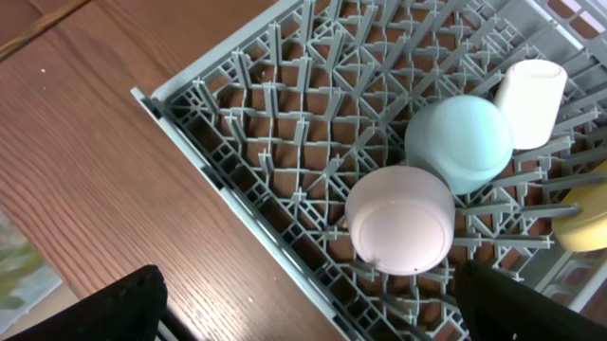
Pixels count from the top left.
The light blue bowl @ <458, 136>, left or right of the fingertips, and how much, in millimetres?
164 millimetres right
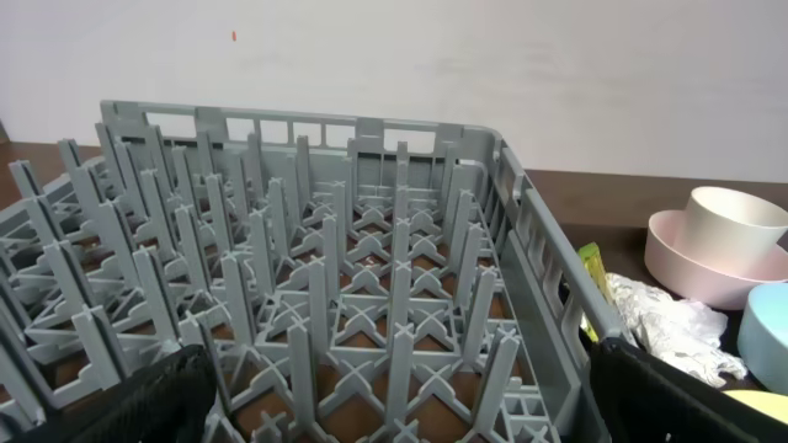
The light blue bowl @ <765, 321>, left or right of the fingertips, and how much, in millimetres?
260 millimetres right
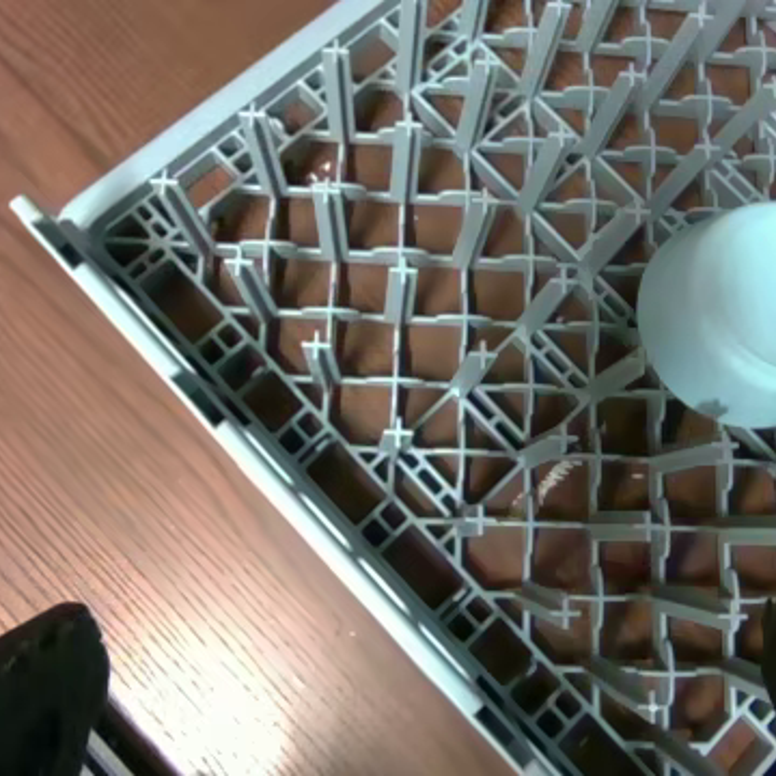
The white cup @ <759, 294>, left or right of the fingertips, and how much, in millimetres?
160 millimetres right
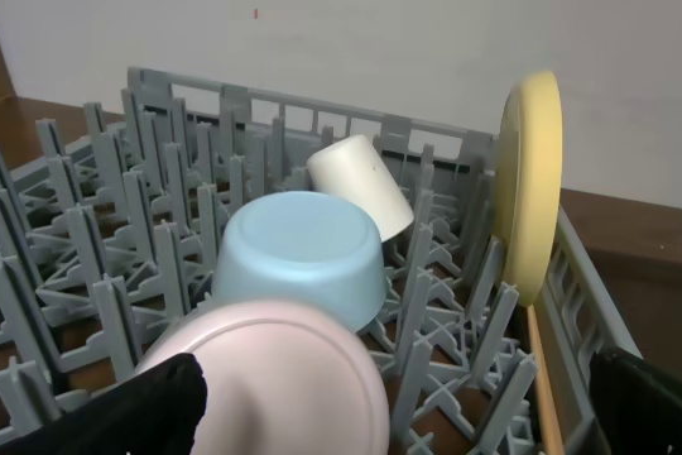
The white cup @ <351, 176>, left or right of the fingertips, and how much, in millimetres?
33 millimetres left
